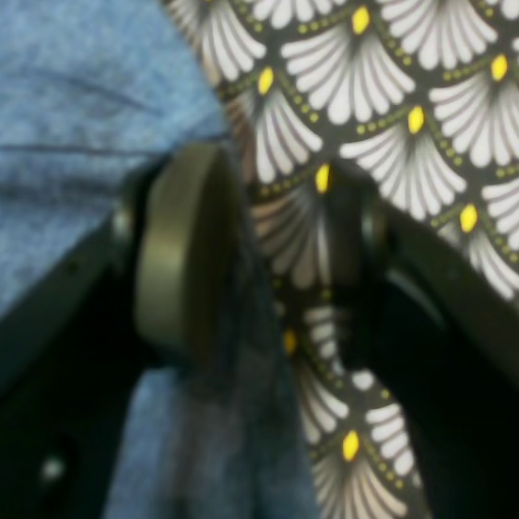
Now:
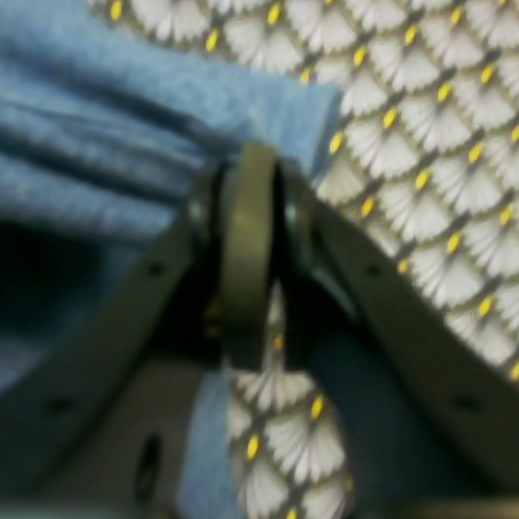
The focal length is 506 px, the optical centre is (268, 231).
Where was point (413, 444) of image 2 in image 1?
on the gripper
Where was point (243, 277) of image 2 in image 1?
moved
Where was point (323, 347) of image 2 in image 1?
on the gripper
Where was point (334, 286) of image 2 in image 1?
on the gripper
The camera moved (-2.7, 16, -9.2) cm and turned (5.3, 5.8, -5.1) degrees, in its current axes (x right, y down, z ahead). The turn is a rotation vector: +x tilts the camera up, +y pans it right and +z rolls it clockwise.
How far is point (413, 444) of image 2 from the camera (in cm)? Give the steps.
In image 1: it moves with the camera, so can't triangulate
Depth ≈ 6.1 cm
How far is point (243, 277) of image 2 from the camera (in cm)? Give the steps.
In image 1: it moved, so can't triangulate
Depth ≈ 8.7 cm
